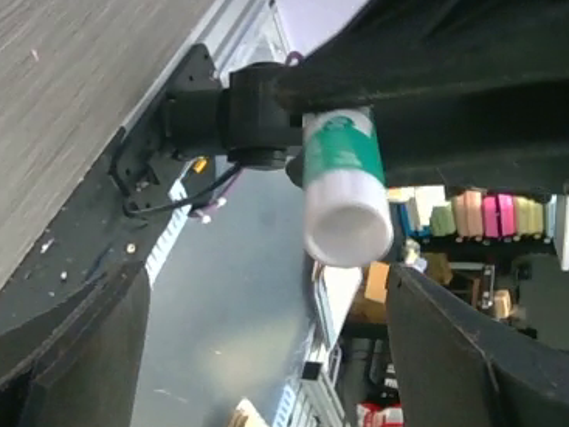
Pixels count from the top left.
[INFO] relative depth the point at (x=177, y=199) wrt the point at (x=427, y=112): 41.2 cm.
[INFO] 3D dist the point at (x=363, y=163) to the point at (x=284, y=263): 70.4 cm.
[INFO] distance from camera to the point at (x=68, y=211): 45.8 cm.
[INFO] the point at (x=284, y=263) distance to camera: 83.7 cm.
[INFO] depth difference (the point at (x=120, y=174) farther than the point at (x=104, y=382)): 40.4 cm.
